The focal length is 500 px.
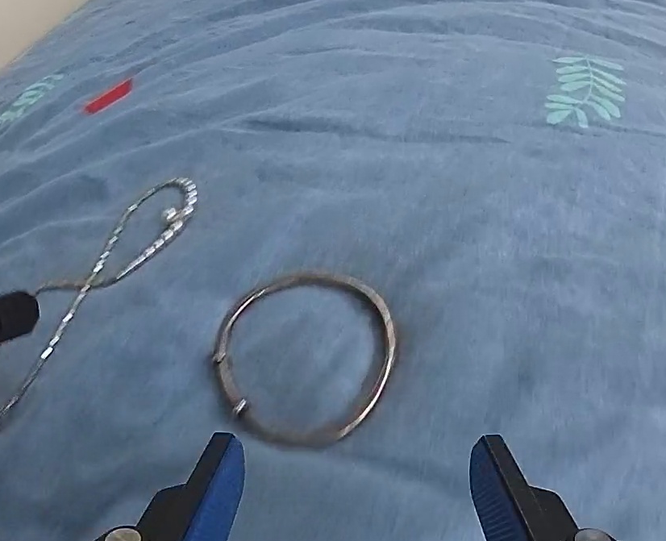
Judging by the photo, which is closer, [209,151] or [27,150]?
[209,151]

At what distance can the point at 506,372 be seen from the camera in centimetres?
16.0

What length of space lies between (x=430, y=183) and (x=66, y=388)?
0.189 metres

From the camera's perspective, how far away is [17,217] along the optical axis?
28.4cm

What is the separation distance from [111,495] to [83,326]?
86mm

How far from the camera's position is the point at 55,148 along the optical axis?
1.063ft

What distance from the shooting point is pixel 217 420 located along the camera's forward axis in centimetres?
17.3

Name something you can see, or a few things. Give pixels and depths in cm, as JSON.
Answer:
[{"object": "blue bedspread", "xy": [506, 217], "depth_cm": 20.4}]

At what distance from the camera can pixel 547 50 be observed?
0.978ft

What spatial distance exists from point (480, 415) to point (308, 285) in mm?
86

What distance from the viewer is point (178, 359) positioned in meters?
0.191

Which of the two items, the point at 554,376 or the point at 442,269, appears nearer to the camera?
the point at 554,376

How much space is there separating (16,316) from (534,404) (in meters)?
0.198

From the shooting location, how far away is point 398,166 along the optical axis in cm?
23.6

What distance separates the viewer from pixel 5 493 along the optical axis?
0.167 meters

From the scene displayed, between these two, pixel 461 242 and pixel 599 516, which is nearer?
pixel 599 516

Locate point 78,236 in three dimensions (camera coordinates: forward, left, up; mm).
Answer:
(255, 143, 22)

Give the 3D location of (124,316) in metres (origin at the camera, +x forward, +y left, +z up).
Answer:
(0.211, 0.094, -0.019)
